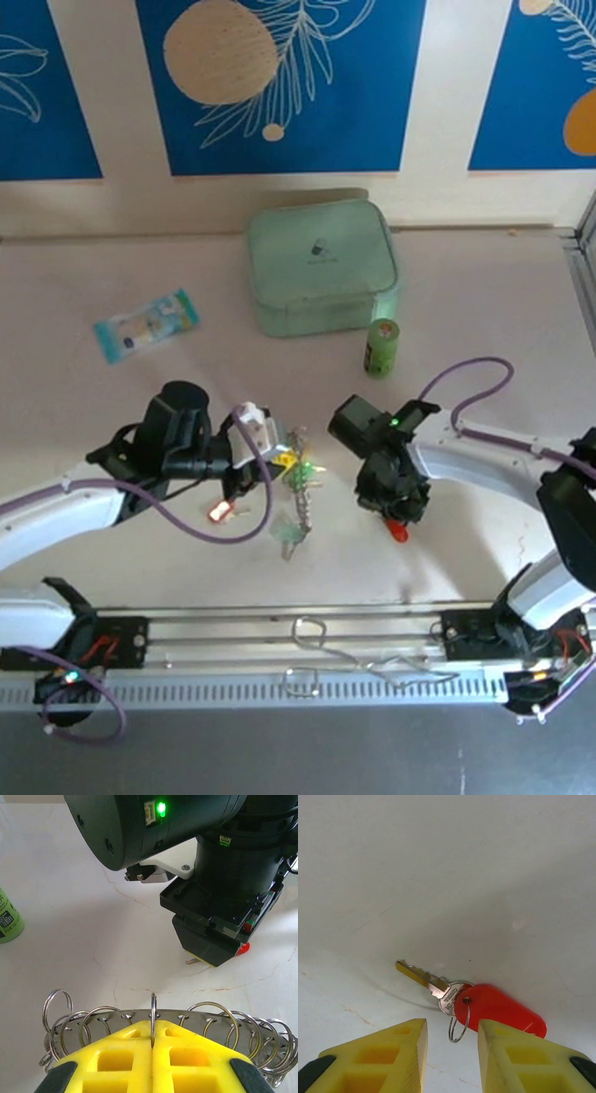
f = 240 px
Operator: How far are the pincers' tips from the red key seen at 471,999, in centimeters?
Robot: 1.6
